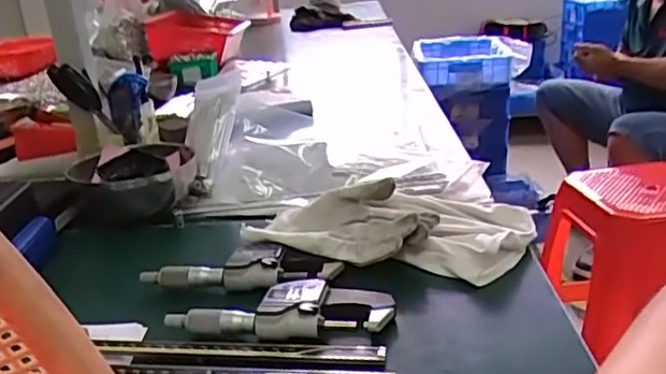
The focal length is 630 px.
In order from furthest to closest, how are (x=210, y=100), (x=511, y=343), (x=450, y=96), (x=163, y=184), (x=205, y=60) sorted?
1. (x=450, y=96)
2. (x=205, y=60)
3. (x=210, y=100)
4. (x=163, y=184)
5. (x=511, y=343)

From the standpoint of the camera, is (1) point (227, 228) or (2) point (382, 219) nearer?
(2) point (382, 219)

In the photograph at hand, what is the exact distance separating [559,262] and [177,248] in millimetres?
1262

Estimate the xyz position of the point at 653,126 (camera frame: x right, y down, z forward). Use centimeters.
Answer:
(84.5, -15.9, 170.2)

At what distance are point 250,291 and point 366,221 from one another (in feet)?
0.387

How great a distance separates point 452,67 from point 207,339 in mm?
1744

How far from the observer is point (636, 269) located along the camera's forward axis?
127.7cm

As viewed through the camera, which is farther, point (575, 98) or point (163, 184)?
point (575, 98)

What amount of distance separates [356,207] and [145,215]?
22.7 cm

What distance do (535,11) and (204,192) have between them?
2408mm

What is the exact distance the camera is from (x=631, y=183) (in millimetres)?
1400

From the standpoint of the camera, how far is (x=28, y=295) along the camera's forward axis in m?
0.215

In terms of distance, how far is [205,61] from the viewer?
1.444 meters

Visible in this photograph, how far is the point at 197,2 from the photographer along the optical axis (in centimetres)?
191.3

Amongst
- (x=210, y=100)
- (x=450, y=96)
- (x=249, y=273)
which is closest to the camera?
(x=249, y=273)

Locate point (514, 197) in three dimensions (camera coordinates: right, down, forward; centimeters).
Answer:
(63.2, 3.7, 223.0)

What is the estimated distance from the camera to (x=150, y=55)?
69.03 inches

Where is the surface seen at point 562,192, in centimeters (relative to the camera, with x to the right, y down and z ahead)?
(52.8, 1.5, 147.2)

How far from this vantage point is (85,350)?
231 mm

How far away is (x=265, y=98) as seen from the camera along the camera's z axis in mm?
1131

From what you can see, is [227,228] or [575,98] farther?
[575,98]

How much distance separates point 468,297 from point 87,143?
19.65 inches

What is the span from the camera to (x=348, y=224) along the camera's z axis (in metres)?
0.542
